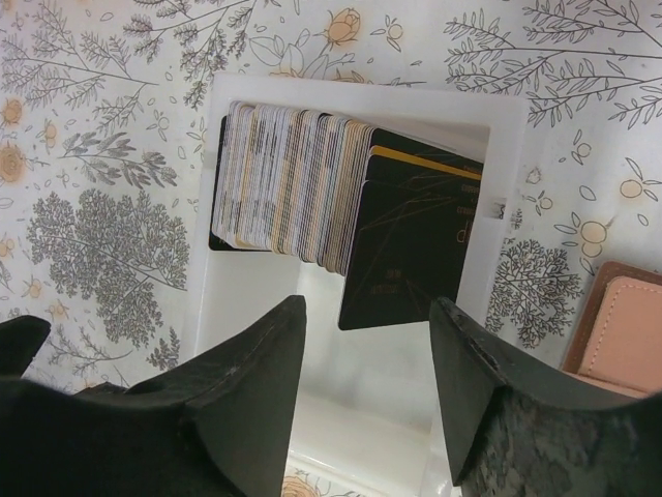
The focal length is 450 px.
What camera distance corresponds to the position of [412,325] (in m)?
0.231

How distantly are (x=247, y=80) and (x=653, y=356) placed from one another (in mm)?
185

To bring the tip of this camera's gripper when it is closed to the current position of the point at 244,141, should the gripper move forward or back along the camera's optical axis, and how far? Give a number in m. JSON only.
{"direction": "forward", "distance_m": 0.026}

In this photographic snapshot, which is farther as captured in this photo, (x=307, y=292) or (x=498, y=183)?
(x=307, y=292)

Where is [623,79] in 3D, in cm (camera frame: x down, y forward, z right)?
(-7.4, 18.5, 12.8)

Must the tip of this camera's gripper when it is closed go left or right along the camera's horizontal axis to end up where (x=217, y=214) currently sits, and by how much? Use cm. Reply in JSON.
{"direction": "left", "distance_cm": 5.7}

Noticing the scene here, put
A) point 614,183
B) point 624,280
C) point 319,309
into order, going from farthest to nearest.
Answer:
point 319,309, point 614,183, point 624,280

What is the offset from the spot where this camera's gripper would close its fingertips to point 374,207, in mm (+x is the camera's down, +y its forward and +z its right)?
(-34, 4, 3)

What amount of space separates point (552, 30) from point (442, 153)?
97 millimetres

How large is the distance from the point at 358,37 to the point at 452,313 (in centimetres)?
17.4

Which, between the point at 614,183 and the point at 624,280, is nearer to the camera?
the point at 624,280

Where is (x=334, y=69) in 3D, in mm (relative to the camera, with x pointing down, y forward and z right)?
(-96, 243, 2)

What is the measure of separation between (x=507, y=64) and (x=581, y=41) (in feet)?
0.108

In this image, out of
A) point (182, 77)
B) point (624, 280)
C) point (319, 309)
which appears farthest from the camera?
point (182, 77)

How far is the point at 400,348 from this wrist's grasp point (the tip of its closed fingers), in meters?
0.095

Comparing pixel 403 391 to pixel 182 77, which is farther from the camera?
pixel 182 77

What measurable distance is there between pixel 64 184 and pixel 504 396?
1.161 feet

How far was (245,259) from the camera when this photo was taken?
202 mm

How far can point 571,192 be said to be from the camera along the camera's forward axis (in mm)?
196

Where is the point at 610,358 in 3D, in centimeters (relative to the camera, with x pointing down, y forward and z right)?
(4.2, 16.0, 10.6)

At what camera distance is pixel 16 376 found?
0.217 m

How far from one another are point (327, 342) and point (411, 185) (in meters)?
0.125

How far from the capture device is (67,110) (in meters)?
0.333

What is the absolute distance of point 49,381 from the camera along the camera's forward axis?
358 millimetres

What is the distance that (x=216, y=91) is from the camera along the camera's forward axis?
181 millimetres

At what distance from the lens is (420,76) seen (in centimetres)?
22.3

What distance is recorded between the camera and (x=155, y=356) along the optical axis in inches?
12.17
